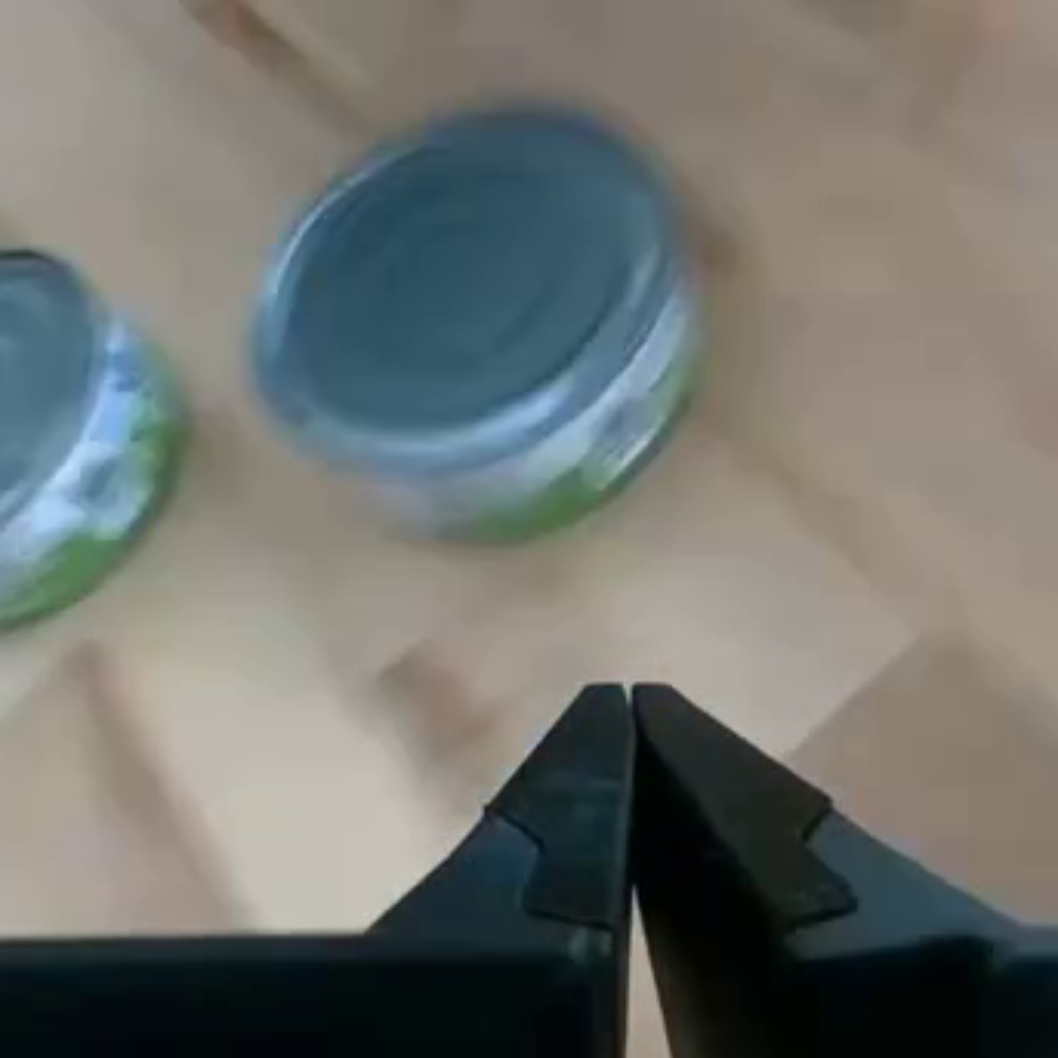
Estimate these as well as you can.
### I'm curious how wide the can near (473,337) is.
It measures about 7.9cm.

